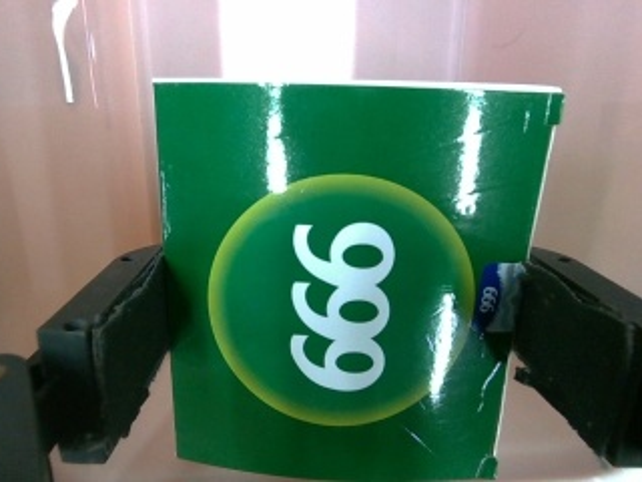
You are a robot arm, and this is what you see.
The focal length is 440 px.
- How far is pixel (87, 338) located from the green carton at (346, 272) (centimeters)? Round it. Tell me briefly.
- Close to 5 centimeters.
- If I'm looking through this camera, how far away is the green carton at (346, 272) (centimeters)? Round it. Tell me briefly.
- Looks like 8 centimeters.
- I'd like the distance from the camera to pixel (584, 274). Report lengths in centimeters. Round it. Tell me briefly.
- 8 centimeters from the camera.
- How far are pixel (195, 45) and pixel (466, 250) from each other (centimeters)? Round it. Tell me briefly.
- Around 15 centimeters.
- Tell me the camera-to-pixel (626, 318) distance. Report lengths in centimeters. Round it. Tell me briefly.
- About 7 centimeters from the camera.
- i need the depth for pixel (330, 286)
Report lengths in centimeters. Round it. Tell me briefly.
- 9 centimeters.
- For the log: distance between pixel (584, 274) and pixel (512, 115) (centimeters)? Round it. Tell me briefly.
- I'd say 3 centimeters.
